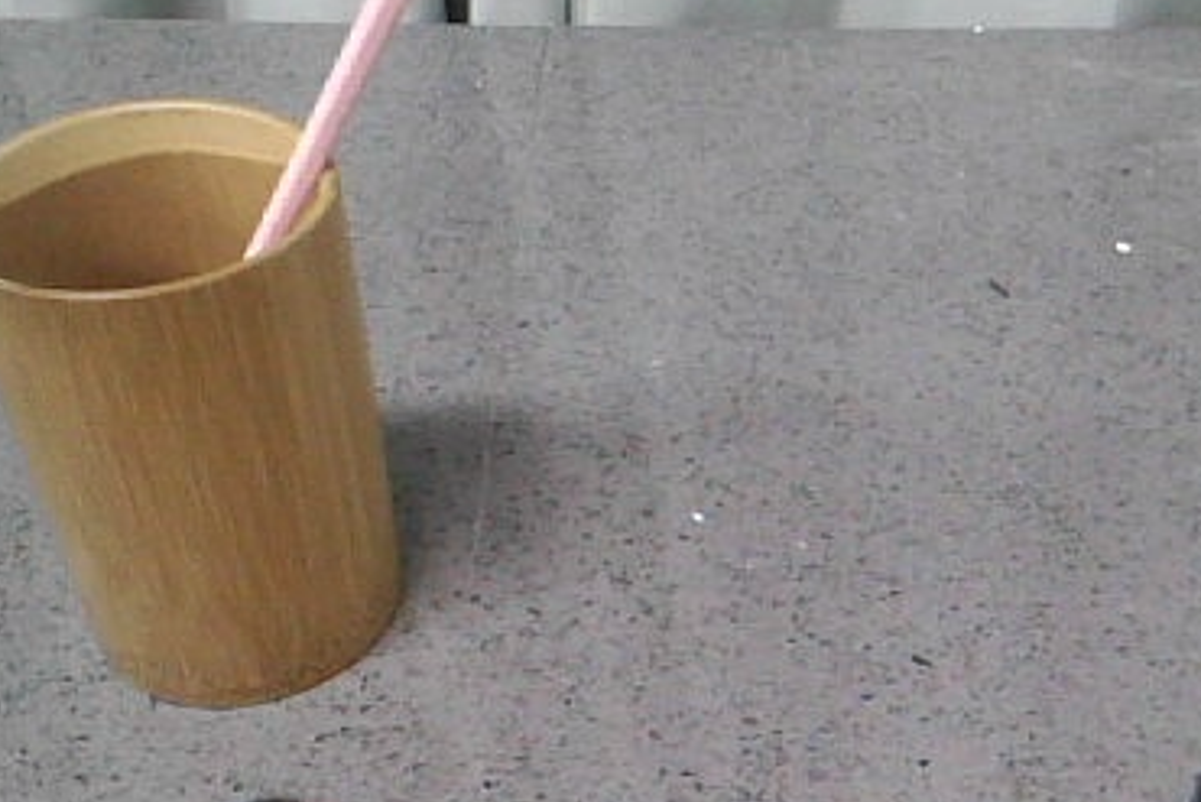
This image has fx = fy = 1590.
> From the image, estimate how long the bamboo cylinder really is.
6 in.
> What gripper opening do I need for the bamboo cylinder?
3 in.
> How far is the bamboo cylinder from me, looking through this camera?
13 in.
